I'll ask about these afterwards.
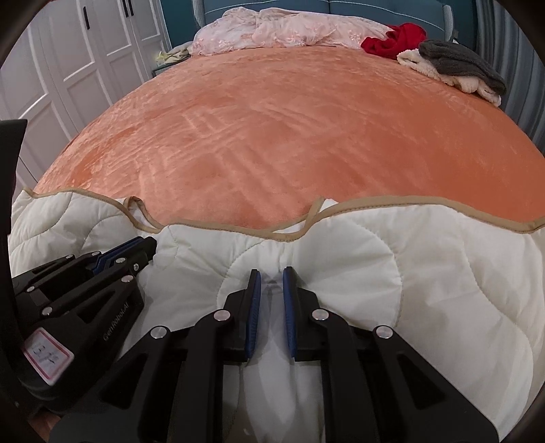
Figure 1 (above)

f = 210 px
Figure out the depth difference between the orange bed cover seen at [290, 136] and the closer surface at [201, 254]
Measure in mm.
85 millimetres
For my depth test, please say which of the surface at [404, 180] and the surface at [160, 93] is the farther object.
The surface at [160, 93]
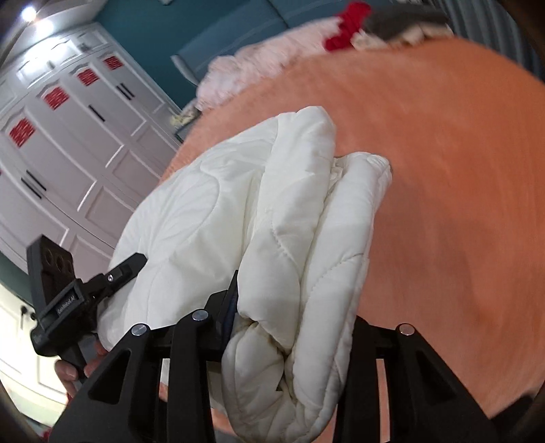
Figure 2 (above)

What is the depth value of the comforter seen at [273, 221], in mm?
103 millimetres
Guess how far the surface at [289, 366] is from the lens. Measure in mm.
73 millimetres
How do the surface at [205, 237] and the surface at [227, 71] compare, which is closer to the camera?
The surface at [205, 237]
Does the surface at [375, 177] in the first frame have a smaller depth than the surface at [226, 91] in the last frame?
Yes
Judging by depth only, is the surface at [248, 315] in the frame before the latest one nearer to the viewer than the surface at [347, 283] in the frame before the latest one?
Yes
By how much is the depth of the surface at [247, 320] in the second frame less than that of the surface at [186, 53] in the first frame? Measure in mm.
1016 millimetres
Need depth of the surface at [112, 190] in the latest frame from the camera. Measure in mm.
1141 millimetres
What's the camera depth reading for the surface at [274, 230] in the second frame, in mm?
99 millimetres
